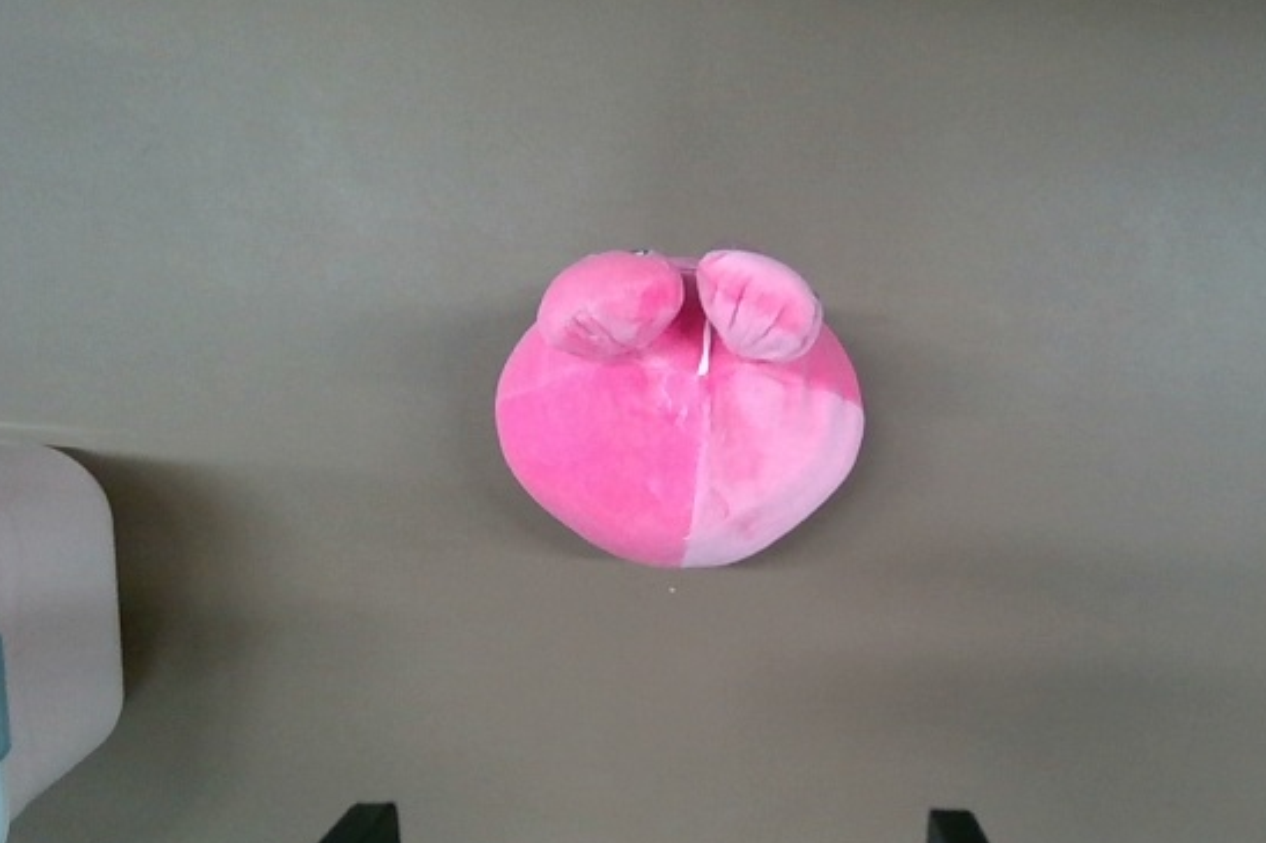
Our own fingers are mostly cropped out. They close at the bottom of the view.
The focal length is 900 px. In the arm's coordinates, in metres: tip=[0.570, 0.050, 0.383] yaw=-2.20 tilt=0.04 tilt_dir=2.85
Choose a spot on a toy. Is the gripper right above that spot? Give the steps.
Toy: at (676, 399)
Going straight down, the gripper lands at: (697, 547)
Error right in the picture ≈ -0.007 m
Error up in the picture ≈ 0.071 m
Picture right, in the arm's axes = (cos(yaw), sin(yaw)) = (cos(-2.20), sin(-2.20)) = (-0.589, -0.808)
Picture up, in the arm's axes = (-sin(yaw), cos(yaw)) = (0.808, -0.589)
Move = error right · picture right + error up · picture up = -0.007 · (-0.589, -0.808) + 0.071 · (0.808, -0.589) = (0.061, -0.036) m
Target = tip + move = (0.570, 0.050) + (0.061, -0.036) = (0.631, 0.014) m
Distance to move = √(0.061² + (-0.036)²) = 0.071 m
Lined up (within 0.02 m)? 0.071 ≥ 0.02, so no
